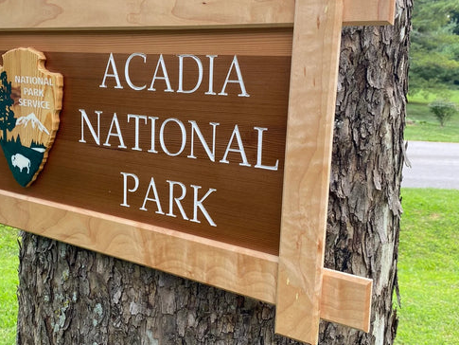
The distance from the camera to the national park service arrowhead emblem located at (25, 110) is 106.7 centimeters.
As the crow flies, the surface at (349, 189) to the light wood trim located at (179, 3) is 28.9 centimeters.
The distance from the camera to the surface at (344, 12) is 79.6 centimeters.
